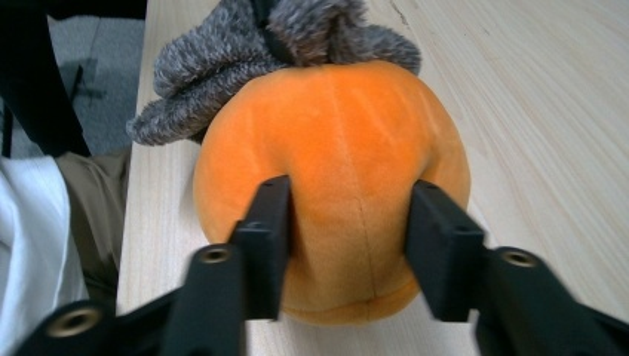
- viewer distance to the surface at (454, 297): 2.9 inches
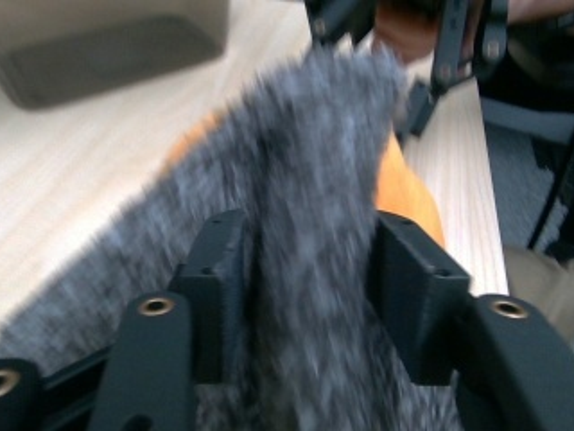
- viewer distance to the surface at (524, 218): 46.6 inches
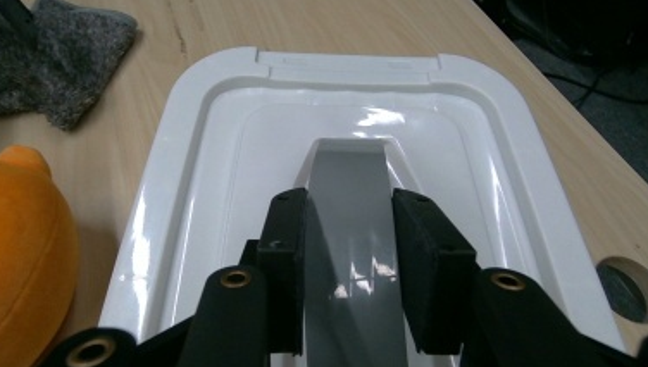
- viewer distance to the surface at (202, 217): 5.7 inches
